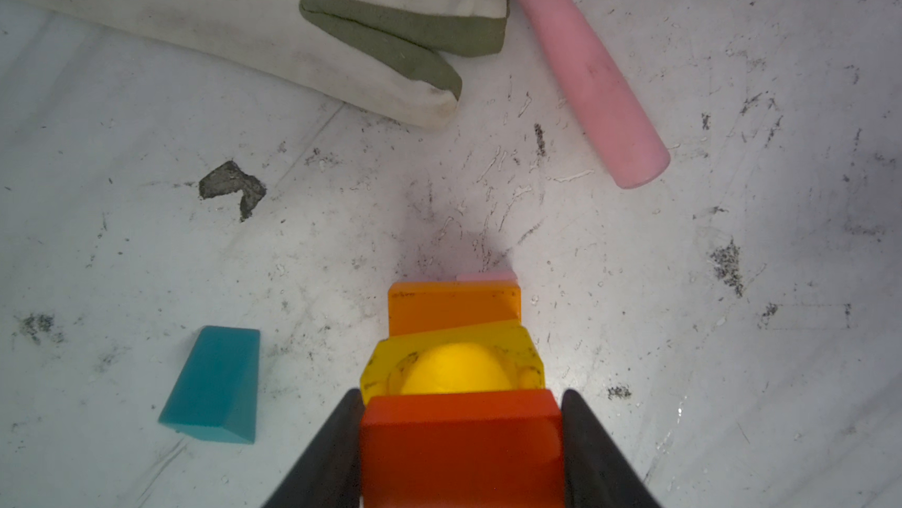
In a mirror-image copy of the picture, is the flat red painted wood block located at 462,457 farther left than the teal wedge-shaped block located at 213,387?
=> Yes.
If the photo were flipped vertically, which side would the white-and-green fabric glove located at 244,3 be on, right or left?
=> Left.
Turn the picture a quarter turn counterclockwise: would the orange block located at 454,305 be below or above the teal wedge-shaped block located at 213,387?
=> Above.
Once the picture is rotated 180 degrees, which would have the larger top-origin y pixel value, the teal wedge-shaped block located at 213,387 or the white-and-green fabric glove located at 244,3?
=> The white-and-green fabric glove.
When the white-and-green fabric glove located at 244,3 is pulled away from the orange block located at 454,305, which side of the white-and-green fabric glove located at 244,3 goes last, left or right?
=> Right.
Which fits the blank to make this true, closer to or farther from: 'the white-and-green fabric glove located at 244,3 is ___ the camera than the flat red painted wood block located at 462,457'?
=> Farther from.
